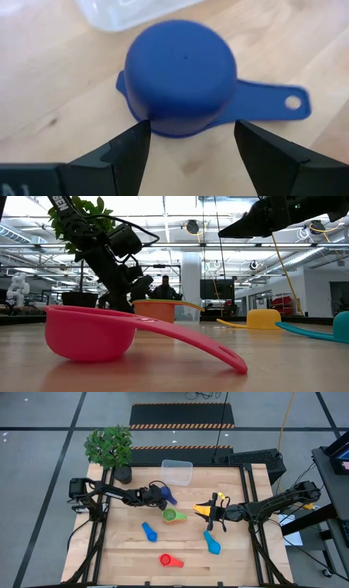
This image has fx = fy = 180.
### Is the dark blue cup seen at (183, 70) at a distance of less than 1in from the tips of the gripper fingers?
no

